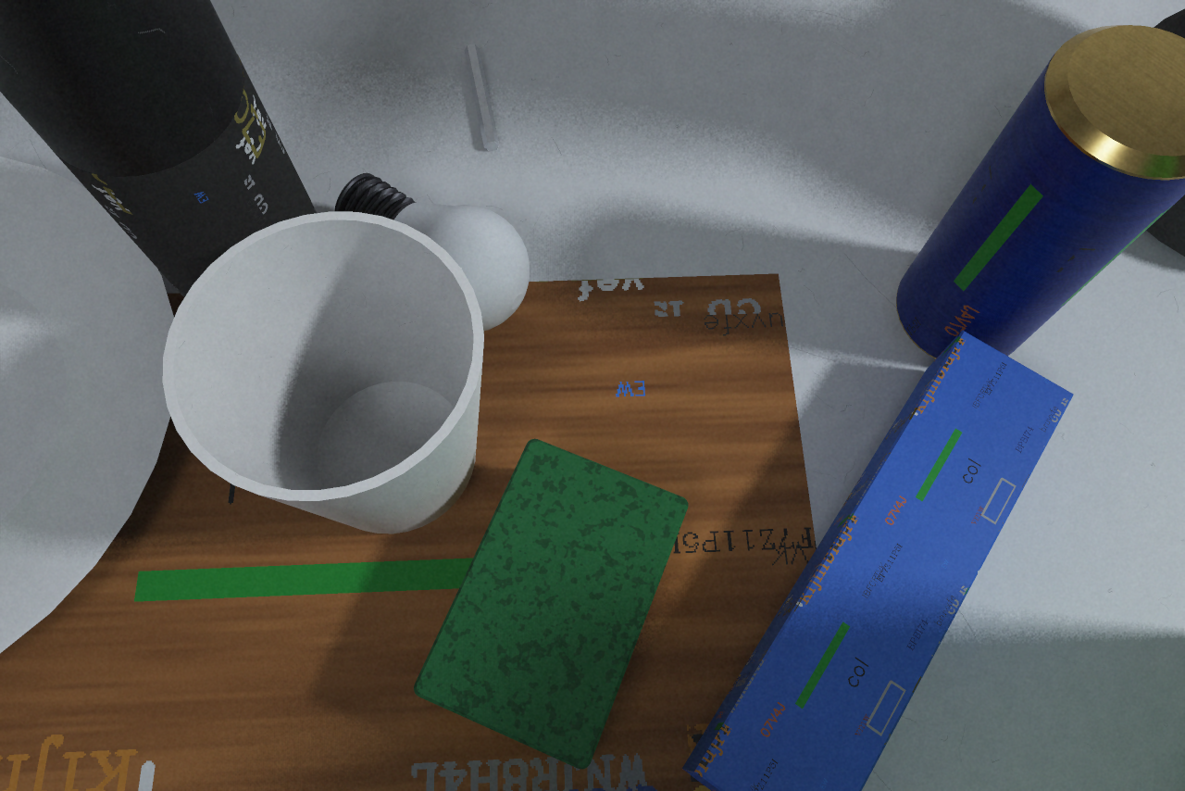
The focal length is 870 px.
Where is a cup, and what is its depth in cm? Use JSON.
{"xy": [332, 370], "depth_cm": 32.3}
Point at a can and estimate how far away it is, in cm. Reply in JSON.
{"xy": [1055, 192], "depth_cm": 25.1}
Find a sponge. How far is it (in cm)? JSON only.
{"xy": [554, 603], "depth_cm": 27.9}
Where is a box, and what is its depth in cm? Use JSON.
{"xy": [884, 581], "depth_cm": 28.3}
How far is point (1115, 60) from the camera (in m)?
0.242
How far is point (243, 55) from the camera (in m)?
0.410
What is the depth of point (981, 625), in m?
0.315
